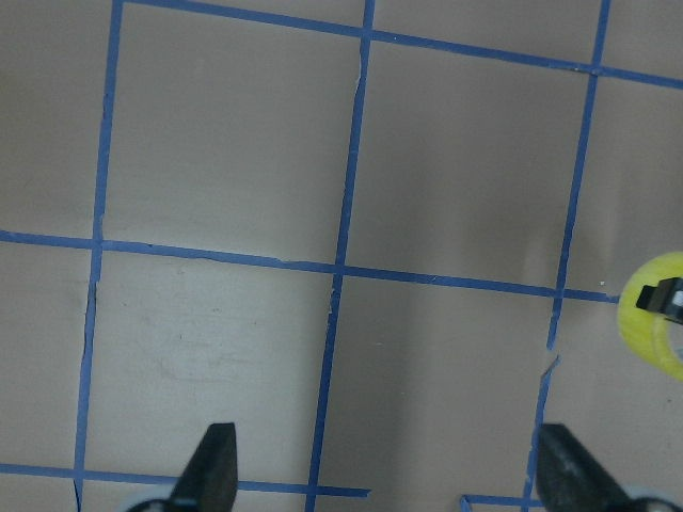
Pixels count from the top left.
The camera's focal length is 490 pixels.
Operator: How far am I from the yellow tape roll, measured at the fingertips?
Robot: 11.8 in.
